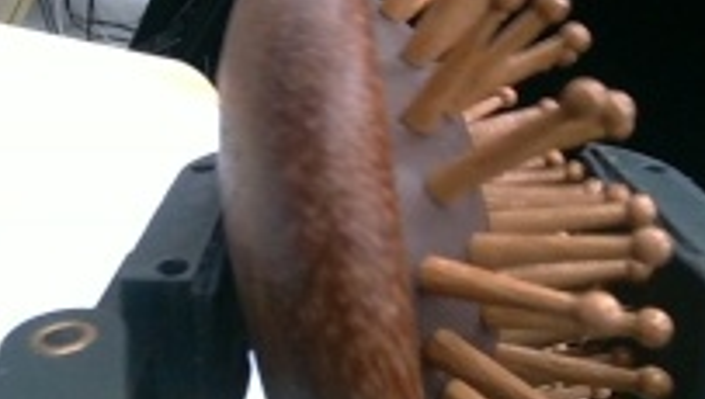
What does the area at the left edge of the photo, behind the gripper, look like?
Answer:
a bright white surface
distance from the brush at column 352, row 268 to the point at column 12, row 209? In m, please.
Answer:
0.337 m
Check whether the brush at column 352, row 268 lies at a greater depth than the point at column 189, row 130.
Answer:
no
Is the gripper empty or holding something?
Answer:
The gripper is holding something between its jaws.
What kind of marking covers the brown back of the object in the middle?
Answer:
wood grain
